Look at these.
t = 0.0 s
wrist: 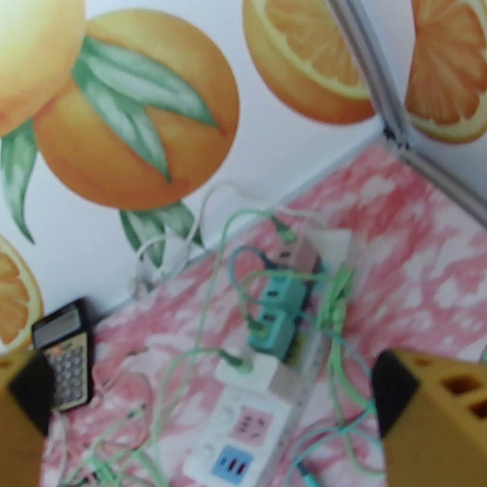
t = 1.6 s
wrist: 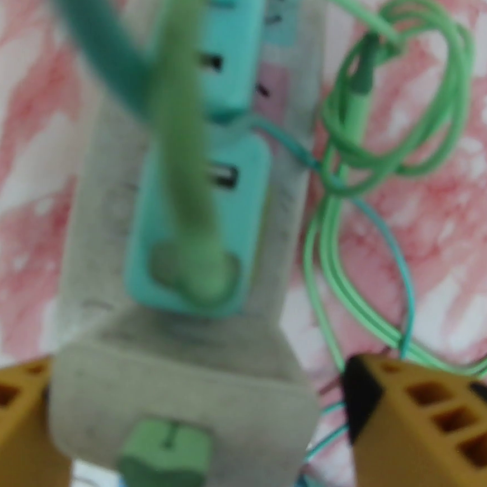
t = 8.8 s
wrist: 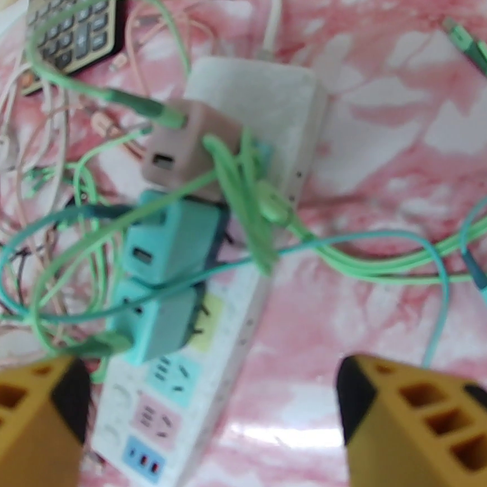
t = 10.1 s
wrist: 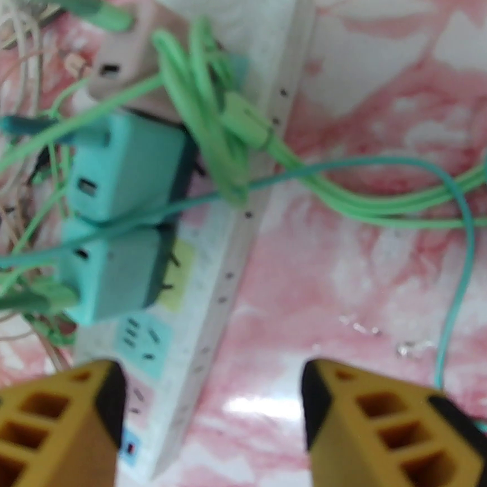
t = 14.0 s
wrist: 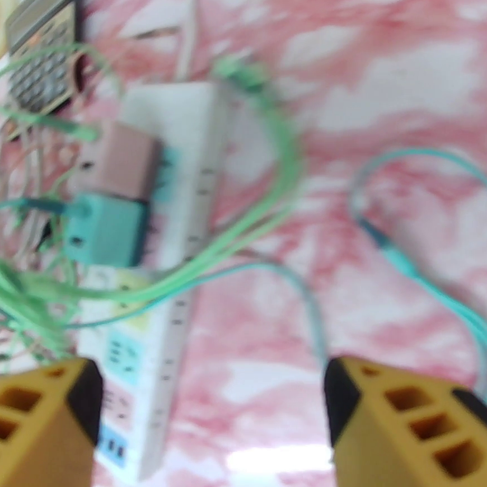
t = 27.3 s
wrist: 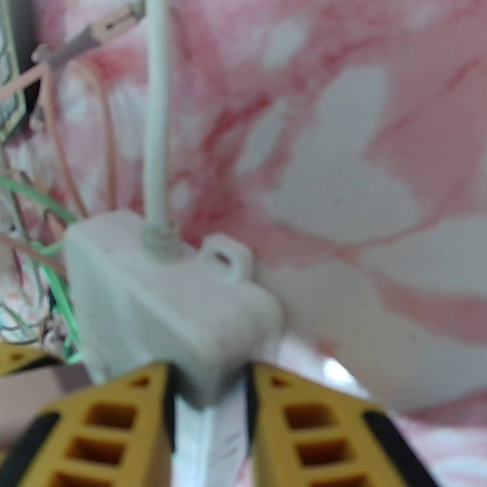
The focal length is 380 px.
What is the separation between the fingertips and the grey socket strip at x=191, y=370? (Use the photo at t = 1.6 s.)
Approximately 1.3 inches
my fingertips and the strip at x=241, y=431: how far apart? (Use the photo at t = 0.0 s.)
Approximately 10.0 inches
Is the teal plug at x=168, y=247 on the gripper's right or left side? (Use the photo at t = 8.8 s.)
Left
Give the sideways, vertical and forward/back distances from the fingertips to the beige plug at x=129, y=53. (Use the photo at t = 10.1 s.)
Left: 1.2 inches / up: 2.9 inches / forward: 2.7 inches
